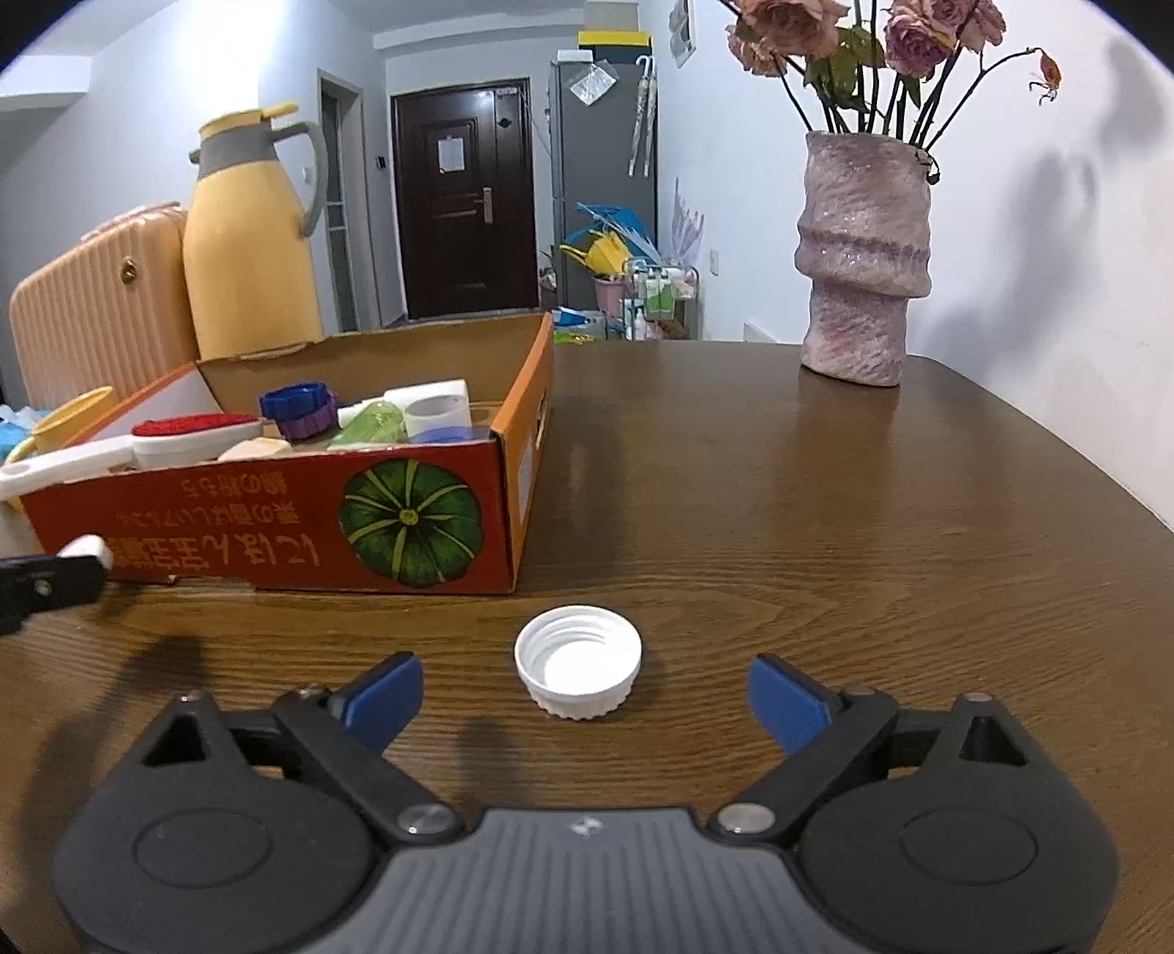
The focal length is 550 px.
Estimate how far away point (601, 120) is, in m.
2.257
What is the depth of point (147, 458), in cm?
24.7
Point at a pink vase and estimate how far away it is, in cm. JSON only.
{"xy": [863, 254], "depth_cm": 38.4}
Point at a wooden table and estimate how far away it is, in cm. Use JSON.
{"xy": [844, 551], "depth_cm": 24.3}
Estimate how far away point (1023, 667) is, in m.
0.169
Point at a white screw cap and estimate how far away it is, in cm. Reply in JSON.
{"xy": [578, 661], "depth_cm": 17.7}
